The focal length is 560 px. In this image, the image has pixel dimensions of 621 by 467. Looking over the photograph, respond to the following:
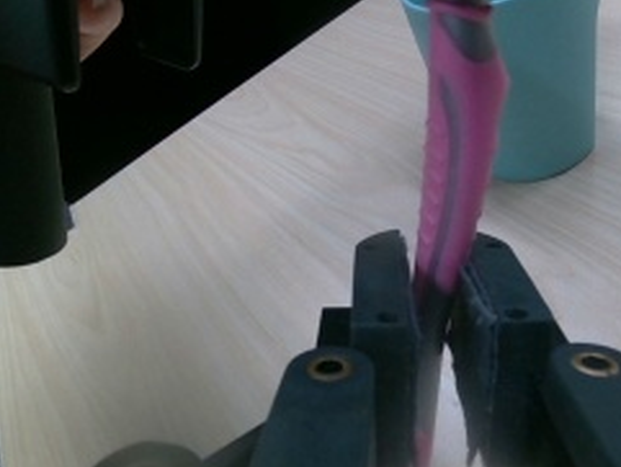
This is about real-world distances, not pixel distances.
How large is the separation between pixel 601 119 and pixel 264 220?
0.670ft

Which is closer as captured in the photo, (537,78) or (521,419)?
(521,419)

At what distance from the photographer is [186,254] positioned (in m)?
0.371

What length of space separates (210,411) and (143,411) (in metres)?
0.042

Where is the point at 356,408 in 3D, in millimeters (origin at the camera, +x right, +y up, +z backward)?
(5, -19, -61)

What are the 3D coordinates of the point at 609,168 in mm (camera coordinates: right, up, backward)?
(146, 32, -258)

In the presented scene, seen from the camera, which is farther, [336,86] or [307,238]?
[336,86]

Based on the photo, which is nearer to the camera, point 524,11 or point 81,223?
point 524,11

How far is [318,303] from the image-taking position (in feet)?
0.937

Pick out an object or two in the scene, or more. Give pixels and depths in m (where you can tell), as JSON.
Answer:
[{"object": "pink handle", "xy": [457, 130]}, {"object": "teal cup", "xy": [534, 63], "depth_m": 0.227}]

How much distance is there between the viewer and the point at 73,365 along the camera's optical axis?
0.343 meters

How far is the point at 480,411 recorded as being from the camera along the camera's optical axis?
0.079 metres

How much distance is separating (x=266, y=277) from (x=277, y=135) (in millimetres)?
145

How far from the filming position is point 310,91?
0.450 meters

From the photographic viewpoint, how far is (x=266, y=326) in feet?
0.954

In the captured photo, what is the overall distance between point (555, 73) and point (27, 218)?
0.205 meters

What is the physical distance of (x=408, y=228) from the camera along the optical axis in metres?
0.293

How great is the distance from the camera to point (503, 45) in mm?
222
